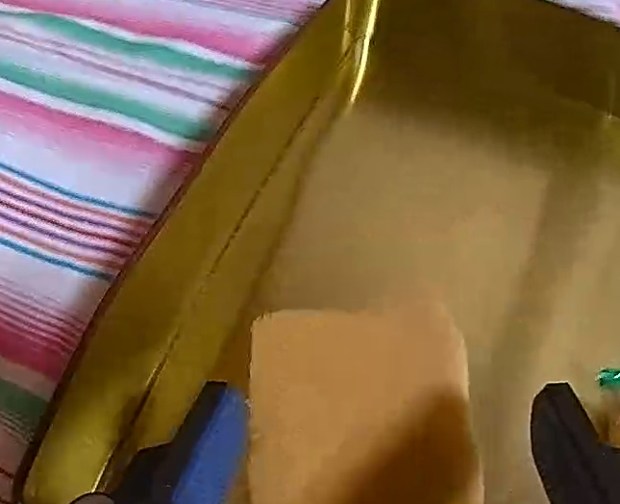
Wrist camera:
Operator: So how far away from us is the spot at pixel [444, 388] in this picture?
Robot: 13.4 cm.
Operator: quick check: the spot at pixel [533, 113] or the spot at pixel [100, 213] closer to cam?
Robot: The spot at pixel [100, 213].
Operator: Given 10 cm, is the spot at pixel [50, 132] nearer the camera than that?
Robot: No.
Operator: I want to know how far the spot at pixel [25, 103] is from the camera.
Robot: 23.5 cm.
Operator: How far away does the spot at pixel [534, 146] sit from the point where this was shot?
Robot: 24.6 cm.
